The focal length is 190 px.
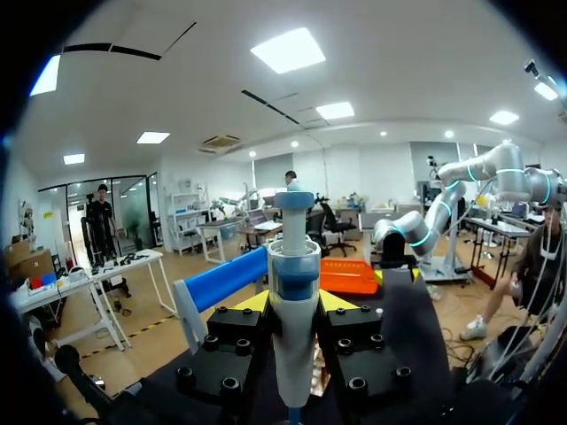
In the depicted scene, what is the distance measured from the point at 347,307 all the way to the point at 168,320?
220.2 cm

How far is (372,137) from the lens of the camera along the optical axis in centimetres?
424.4

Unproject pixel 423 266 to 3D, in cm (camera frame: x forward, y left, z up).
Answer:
(207.1, -176.8, -60.3)

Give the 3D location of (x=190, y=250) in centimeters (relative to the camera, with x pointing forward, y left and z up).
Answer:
(426.9, 259.9, -72.3)

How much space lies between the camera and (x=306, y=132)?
12.864 ft

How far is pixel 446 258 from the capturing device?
1951 millimetres

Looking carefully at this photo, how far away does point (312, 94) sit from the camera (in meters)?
2.33

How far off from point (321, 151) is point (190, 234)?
14.050 ft

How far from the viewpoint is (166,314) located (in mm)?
1593

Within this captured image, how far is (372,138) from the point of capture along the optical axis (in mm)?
4349

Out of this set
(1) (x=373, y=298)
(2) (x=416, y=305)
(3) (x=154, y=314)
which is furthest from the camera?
(3) (x=154, y=314)

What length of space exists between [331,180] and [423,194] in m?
2.71

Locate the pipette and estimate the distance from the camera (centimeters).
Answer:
(294, 266), 7.8 centimeters

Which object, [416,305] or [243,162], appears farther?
[243,162]

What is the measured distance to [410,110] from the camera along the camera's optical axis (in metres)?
2.55

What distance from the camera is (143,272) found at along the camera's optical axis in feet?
8.99

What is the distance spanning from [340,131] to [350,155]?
1261 millimetres

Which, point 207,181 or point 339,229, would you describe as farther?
point 207,181
